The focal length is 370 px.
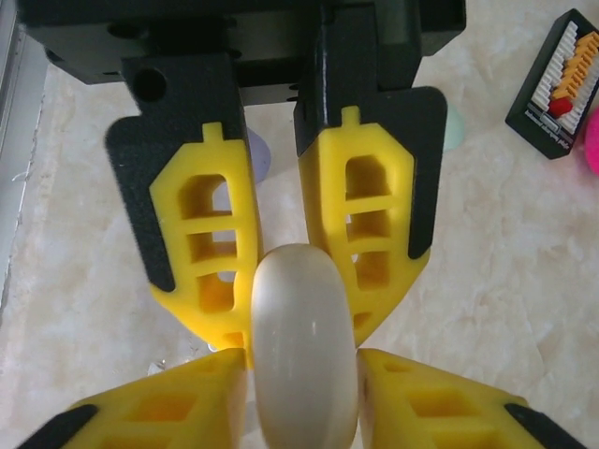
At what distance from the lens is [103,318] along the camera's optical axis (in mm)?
250

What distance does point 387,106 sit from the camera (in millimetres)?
71

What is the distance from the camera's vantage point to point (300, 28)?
7.2 centimetres

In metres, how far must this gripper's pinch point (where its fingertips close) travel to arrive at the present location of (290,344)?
0.024

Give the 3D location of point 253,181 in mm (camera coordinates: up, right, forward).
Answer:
(11, -10, 83)

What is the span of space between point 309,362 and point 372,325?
28 millimetres

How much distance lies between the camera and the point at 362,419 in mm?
86

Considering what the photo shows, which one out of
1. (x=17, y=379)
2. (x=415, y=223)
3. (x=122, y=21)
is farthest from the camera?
(x=17, y=379)

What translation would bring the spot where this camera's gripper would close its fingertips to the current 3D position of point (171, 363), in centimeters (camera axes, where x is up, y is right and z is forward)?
(-6.0, -9.1, 16.6)

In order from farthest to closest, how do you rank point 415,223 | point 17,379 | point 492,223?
point 492,223
point 17,379
point 415,223

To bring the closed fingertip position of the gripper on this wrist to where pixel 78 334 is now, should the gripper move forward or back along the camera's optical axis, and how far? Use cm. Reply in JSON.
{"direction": "forward", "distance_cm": 15.2}

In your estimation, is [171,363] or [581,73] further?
[581,73]

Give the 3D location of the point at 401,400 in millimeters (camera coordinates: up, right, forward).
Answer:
(-31, 18, 66)

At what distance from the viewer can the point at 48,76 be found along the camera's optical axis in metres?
0.252

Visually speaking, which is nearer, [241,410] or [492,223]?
[241,410]

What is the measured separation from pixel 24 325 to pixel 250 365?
0.730ft

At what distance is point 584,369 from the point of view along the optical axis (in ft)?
1.179

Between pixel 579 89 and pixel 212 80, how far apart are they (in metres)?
0.433

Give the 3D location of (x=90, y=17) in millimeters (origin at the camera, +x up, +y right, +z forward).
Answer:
(36, -35, 61)

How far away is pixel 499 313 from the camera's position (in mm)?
338

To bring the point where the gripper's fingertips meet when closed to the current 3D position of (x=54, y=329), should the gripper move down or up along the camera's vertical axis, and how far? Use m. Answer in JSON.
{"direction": "down", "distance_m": 0.032}

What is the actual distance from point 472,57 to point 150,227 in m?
0.378

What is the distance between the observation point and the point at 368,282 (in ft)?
0.306

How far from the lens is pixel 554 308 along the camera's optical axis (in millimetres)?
356

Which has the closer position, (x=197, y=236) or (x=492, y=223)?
(x=197, y=236)

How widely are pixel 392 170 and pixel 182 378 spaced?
61mm

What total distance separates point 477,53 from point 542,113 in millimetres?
84
